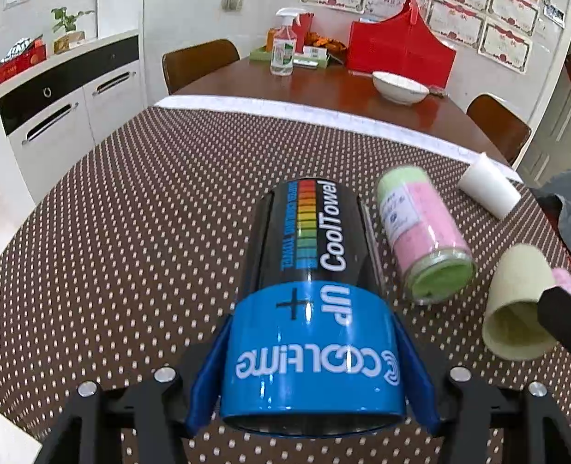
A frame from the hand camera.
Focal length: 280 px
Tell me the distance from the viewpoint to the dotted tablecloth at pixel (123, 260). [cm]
I'd say 22.1 cm.
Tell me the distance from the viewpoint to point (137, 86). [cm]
I'd say 111.7 cm.
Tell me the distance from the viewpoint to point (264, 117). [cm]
I'd say 43.3 cm.
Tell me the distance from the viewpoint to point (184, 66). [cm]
I'd say 65.7 cm.
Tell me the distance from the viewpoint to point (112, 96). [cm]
I'd say 98.2 cm.
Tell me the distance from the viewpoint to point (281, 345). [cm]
I'd say 7.8 cm.
